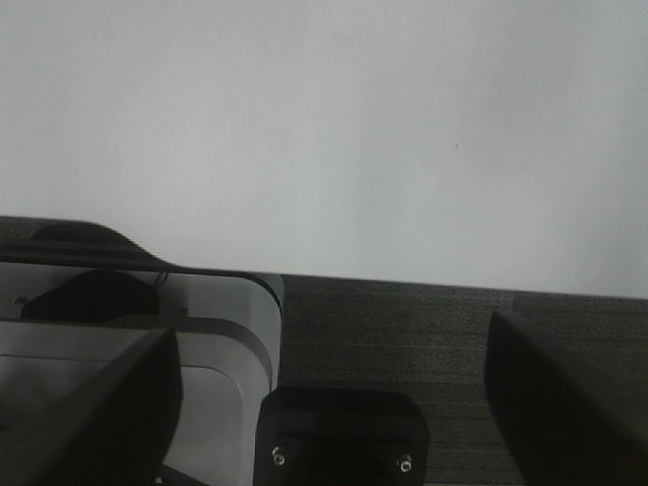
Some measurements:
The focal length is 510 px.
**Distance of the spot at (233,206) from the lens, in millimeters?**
295 mm

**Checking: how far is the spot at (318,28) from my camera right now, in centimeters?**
28 cm

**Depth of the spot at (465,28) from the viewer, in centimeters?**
28 cm

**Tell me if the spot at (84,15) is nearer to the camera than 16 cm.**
No

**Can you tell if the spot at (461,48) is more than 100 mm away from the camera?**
Yes

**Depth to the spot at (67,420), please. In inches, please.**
3 in

